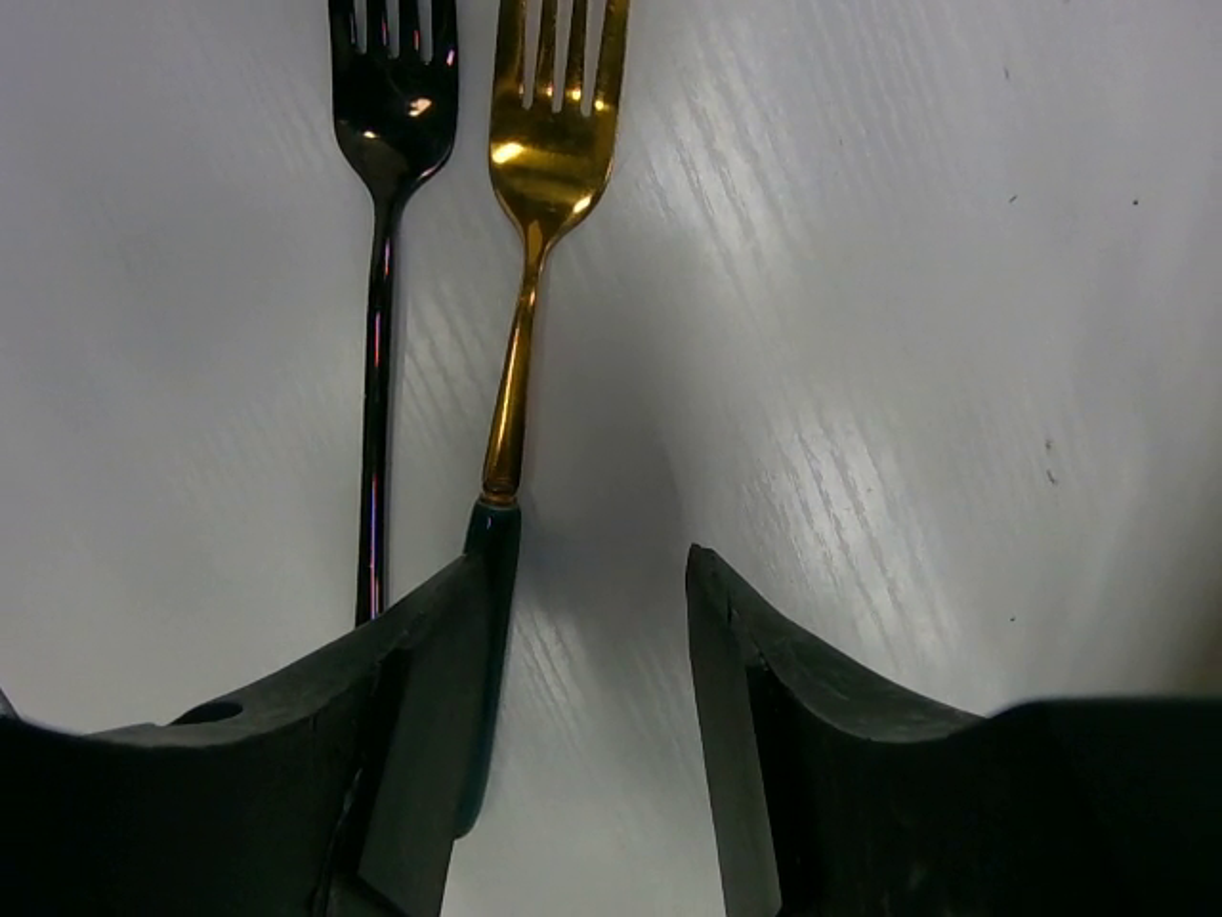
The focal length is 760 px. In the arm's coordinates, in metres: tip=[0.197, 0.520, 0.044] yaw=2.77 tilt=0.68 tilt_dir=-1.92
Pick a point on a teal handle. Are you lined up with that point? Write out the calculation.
Teal handle: at (493, 530)
Where the gripper would land if lowered straight down: (591, 543)
Gap right in the picture ≈ -0.020 m
Gap up in the picture ≈ 0.005 m
Picture right, in the arm's axes = (cos(yaw), sin(yaw)) = (cos(2.77), sin(2.77)) = (-0.932, 0.363)
Picture up, in the arm's axes = (-sin(yaw), cos(yaw)) = (-0.363, -0.932)
Move = gap right × picture right + gap up × picture up = -0.020 × (-0.932, 0.363) + 0.005 × (-0.363, -0.932) = (0.017, -0.012) m
New position = tip + move = (0.197, 0.520) + (0.017, -0.012) = (0.214, 0.508) m
Length of the move = √(0.017² + (-0.012)²) = 0.021 m
Lined up (within 0.02 m)? 0.021 ≥ 0.02, so no
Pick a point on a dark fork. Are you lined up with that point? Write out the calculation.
Dark fork: at (396, 100)
Where the gripper would land if lowered straight down: (591, 543)
Gap right in the picture ≈ -0.034 m
Gap up in the picture ≈ 0.087 m
Picture right, in the arm's axes = (cos(yaw), sin(yaw)) = (cos(2.77), sin(2.77)) = (-0.932, 0.363)
Picture up, in the arm's axes = (-sin(yaw), cos(yaw)) = (-0.363, -0.932)
Move = gap right × picture right + gap up × picture up = -0.034 × (-0.932, 0.363) + 0.087 × (-0.363, -0.932) = (0.000, -0.093) m
New position = tip + move = (0.197, 0.520) + (0.000, -0.093) = (0.197, 0.427) m
Length of the move = √(0.000² + (-0.093)²) = 0.093 m
Lined up (within 0.02 m)? 0.093 ≥ 0.02, so no
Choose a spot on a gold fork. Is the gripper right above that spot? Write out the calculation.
Gold fork: at (548, 144)
Where the gripper would land if lowered straight down: (591, 543)
Gap right in the picture ≈ -0.006 m
Gap up in the picture ≈ 0.079 m
Picture right, in the arm's axes = (cos(yaw), sin(yaw)) = (cos(2.77), sin(2.77)) = (-0.932, 0.363)
Picture up, in the arm's axes = (-sin(yaw), cos(yaw)) = (-0.363, -0.932)
Move = gap right × picture right + gap up × picture up = -0.006 × (-0.932, 0.363) + 0.079 × (-0.363, -0.932) = (-0.023, -0.076) m
New position = tip + move = (0.197, 0.520) + (-0.023, -0.076) = (0.174, 0.444) m
Length of the move = √((-0.023)² + (-0.076)²) = 0.079 m
Lined up (within 0.02 m)? 0.079 ≥ 0.02, so no
